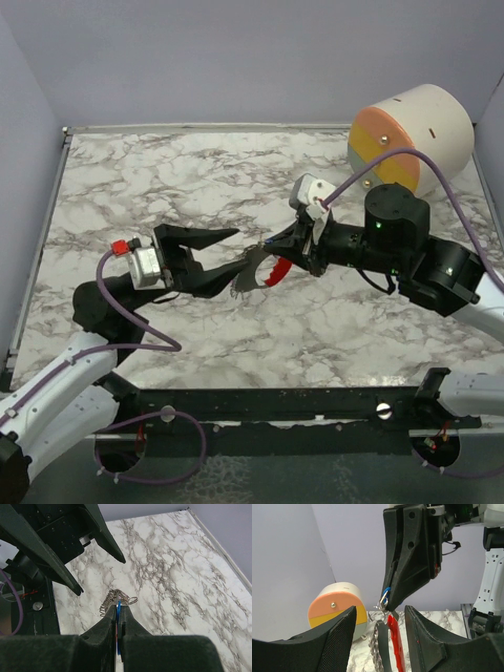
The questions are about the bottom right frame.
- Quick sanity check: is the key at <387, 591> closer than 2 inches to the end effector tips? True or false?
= True.
